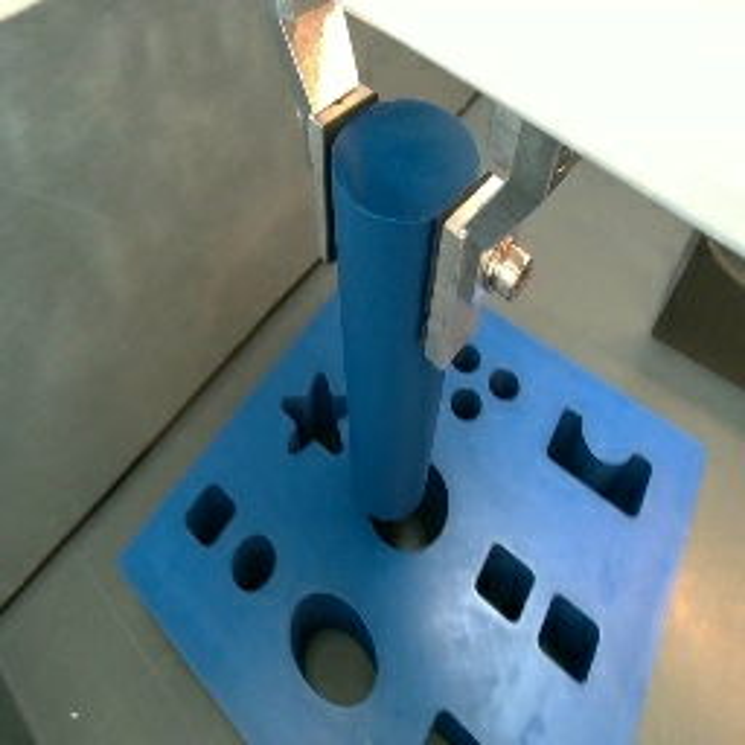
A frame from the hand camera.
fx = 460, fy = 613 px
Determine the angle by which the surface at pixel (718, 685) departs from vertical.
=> roughly 90 deg
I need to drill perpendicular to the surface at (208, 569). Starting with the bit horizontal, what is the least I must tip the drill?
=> roughly 89 deg
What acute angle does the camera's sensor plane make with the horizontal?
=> roughly 38 deg
